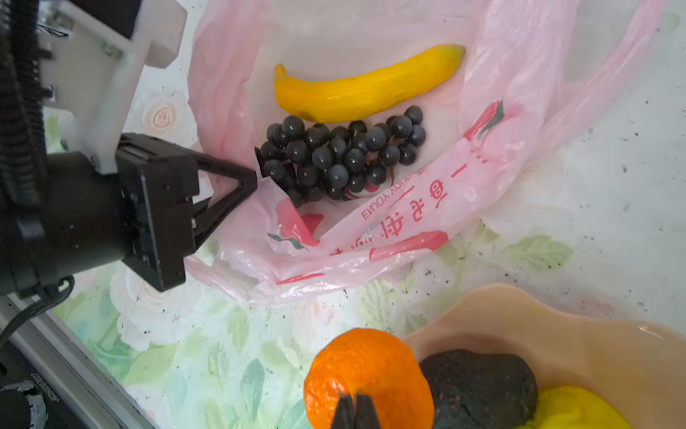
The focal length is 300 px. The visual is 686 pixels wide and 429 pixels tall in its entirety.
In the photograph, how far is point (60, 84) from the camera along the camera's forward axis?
0.145m

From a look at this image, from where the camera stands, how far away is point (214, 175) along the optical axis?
221 millimetres

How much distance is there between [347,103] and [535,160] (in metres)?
0.171

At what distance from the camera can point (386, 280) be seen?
0.847 feet

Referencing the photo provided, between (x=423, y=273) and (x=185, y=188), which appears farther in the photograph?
(x=423, y=273)

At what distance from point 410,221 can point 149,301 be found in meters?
0.279

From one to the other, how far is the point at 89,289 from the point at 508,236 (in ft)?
1.417

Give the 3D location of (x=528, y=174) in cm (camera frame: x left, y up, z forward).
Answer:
(-16.2, 3.1, 25.5)

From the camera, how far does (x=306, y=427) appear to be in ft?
0.786

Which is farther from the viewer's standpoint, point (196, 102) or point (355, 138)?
point (355, 138)

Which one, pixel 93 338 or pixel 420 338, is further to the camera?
pixel 93 338

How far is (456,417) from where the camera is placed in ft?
0.488

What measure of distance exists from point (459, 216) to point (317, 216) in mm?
136

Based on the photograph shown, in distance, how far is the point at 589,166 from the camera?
9.66 inches

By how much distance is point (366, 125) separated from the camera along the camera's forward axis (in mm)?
288

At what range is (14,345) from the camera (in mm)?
338

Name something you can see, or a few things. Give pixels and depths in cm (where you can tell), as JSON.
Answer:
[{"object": "bench", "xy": [673, 193], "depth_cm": 22.6}, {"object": "peach plate", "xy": [626, 343], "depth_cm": 16.0}, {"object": "yellow banana", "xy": [365, 88], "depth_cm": 26.9}, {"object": "orange tangerine", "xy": [365, 371], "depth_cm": 9.1}, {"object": "plastic bag", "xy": [511, 56]}]

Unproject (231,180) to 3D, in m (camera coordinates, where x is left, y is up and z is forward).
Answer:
(0.084, 0.022, 0.230)
